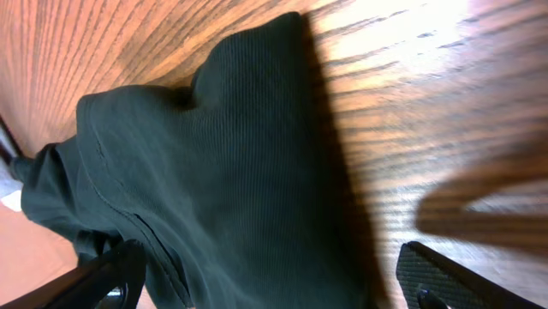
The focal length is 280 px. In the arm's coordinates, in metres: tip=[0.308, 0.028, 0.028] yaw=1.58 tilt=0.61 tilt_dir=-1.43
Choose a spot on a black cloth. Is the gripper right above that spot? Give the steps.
Black cloth: pixel (189, 171)
Spot straight below the gripper: (289, 233)
Error right in the image ≈ -0.042 m
Error up in the image ≈ 0.016 m
Image right, in the arm's axes = (cos(yaw), sin(yaw)) = (cos(1.58), sin(1.58)) = (-0.009, 1.000)
Image up, in the arm's axes = (-sin(yaw), cos(yaw)) = (-1.000, -0.009)
Move = error right · image right + error up · image up = -0.042 · (-0.009, 1.000) + 0.016 · (-1.000, -0.009) = (-0.016, -0.042) m
New position = tip + move = (0.308, 0.028) + (-0.016, -0.042) = (0.292, -0.014) m
Distance to move = √((-0.016)² + (-0.042)²) = 0.045 m
Lined up (within 0.02 m)? 0.045 ≥ 0.02, so no
